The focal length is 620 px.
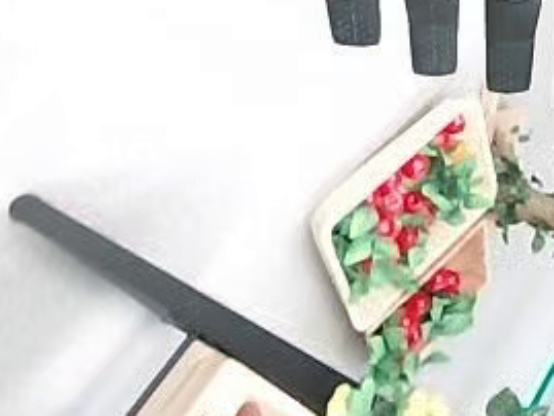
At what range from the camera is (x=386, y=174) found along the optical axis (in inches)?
40.72

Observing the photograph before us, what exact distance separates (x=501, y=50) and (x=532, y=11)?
0.015m

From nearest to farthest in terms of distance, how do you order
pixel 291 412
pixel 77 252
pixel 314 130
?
pixel 291 412
pixel 77 252
pixel 314 130

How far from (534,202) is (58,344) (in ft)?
2.895

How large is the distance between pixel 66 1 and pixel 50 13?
0.019m

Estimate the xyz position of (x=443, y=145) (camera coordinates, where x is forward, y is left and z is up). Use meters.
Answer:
(1.122, -0.303, 0.113)

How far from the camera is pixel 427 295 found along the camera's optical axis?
3.815ft

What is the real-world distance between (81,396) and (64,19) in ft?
1.443

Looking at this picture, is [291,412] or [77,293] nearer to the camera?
[291,412]

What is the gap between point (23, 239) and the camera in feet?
2.440

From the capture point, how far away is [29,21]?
26.04 inches

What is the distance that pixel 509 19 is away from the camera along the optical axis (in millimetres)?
133

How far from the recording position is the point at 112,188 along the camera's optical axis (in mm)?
785

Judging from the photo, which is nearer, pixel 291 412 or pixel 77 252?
pixel 291 412

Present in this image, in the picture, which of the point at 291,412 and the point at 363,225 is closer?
the point at 291,412

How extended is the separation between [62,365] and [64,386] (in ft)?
0.093

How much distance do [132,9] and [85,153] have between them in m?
0.160

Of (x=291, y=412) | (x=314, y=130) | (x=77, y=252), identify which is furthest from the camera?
(x=314, y=130)

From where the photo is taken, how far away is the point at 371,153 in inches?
42.43

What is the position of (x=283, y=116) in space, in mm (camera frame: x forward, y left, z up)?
(913, -11, 131)

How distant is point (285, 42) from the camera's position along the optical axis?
86.5 centimetres

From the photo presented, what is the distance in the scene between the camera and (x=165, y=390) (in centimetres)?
49.8

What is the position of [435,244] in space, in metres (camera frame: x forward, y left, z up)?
(1.159, -0.294, -0.070)
